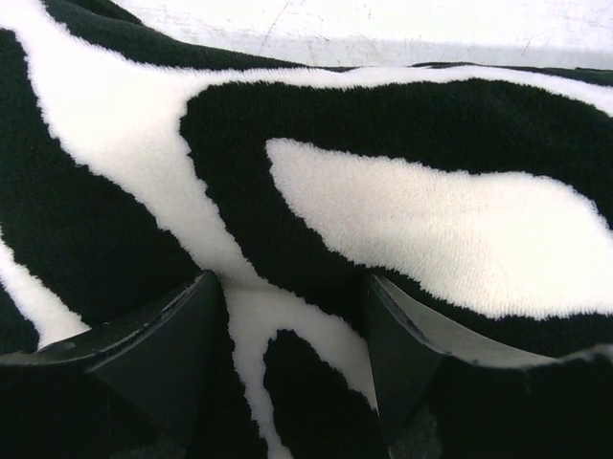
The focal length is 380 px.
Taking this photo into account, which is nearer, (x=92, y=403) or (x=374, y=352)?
(x=92, y=403)

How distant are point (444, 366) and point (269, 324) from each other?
3.72 inches

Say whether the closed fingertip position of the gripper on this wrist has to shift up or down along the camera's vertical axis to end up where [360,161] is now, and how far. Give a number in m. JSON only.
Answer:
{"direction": "up", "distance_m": 0.045}

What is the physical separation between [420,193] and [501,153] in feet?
0.12

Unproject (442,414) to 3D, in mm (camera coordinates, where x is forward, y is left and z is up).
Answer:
(63, -23, -31)

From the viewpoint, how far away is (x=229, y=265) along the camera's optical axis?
0.474 feet

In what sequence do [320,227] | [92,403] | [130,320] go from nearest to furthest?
1. [92,403]
2. [130,320]
3. [320,227]

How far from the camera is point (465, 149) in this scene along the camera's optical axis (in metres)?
0.14

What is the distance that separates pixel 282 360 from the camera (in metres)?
0.15

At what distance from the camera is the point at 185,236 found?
0.14 meters

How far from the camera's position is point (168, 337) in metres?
0.09

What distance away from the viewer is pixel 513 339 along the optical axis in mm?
143

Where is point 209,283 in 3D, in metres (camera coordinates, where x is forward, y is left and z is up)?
(0.132, 0.033, -0.017)

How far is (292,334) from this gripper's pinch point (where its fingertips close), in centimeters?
2.3

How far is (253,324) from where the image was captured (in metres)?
0.15

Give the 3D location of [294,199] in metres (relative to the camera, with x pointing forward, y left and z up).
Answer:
(0.140, 0.004, 0.013)

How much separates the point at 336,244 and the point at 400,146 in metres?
0.04

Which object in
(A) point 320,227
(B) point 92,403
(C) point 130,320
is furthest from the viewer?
(A) point 320,227

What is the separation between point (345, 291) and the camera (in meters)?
0.15

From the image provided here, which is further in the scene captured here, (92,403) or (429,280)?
(429,280)

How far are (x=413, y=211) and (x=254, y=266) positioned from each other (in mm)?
63

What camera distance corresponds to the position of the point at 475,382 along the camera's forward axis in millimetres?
51

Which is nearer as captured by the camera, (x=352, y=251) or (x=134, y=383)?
(x=134, y=383)

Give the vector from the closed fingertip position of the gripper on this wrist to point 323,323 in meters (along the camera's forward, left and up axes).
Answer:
(0.000, -0.012, -0.019)

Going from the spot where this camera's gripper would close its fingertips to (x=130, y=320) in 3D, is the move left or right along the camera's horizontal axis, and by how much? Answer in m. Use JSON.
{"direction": "left", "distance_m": 0.038}

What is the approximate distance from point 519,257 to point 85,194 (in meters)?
0.17

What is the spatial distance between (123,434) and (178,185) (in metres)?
0.09
